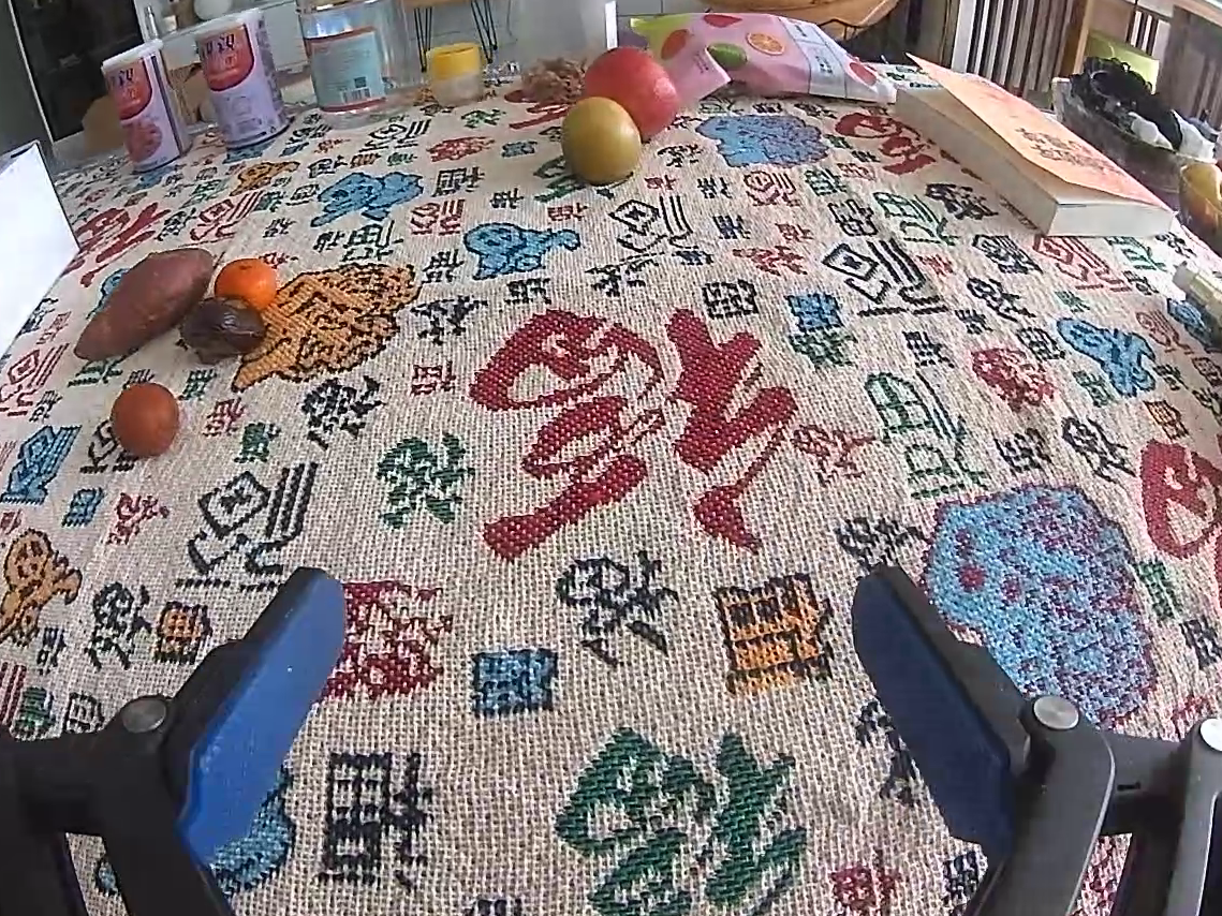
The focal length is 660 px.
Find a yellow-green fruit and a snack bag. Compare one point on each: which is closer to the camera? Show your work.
Yellow-green fruit: pixel (599, 134), depth ≈ 35.7 cm
Snack bag: pixel (706, 52), depth ≈ 44.9 cm
Compare the depths: 35.7 < 44.9
Answer: yellow-green fruit
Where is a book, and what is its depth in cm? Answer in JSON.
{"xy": [1034, 163], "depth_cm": 32.5}
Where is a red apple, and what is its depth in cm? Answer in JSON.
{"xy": [623, 75], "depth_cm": 38.6}
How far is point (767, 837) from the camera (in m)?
0.13
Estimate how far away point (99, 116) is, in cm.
215.6
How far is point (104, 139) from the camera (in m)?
2.23
